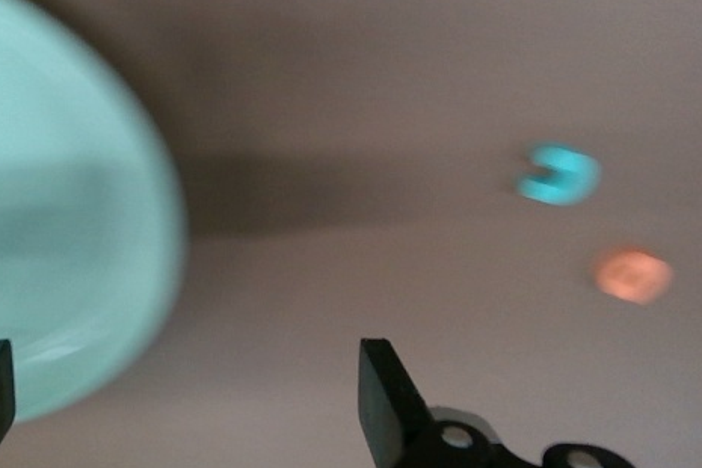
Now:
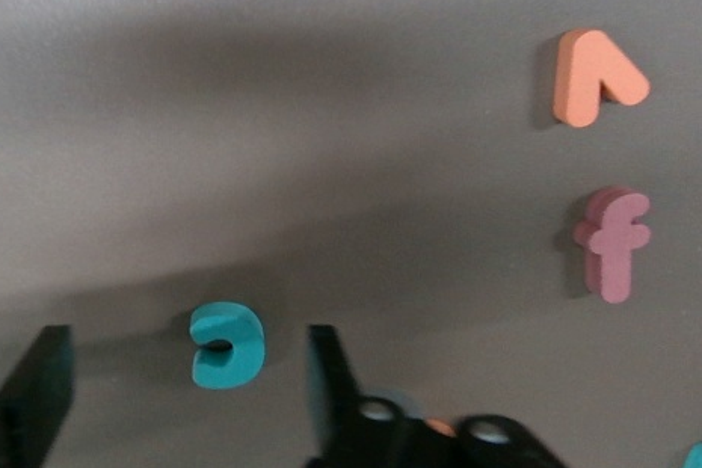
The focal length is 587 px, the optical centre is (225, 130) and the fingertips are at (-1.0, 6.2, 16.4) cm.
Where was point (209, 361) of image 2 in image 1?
[544, 180]
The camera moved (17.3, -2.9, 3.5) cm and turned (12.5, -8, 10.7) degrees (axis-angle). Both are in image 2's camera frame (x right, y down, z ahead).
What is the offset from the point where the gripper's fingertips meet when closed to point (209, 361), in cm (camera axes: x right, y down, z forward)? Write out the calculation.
Same point in image 1: (544, 180)
Lens distortion: small
Corrected for the turn = (544, 180) rotated by (-12.5, 8, -10.7) degrees = (690, 246)
Shift in x = 690 - 209 = 481 px
Pixels from centre = 690 - 225 = 465 px
Depth = (focal length · move right - pixels from centre · move ahead) / shift = (587 · 17.3 - 465 · 3.5) / 481 = (10155.1 - 1627.5) / 481 = 8527.6 / 481 = 17.7 cm
Right of the camera = (x - centre x) · depth / focal length = (209 - 225) · 17.7 / 587 = -0.5 cm
Down from the camera = (y - centre y) · depth / focal length = (361 - 130) · 17.7 / 587 = 7.0 cm
Offset = (right, down, depth) - fingertips = (-0.5, 7.0, 17.7) - (-1.0, 6.2, 16.4) = (0.5, 0.8, 1.3) cm
Between the fingers? maybe
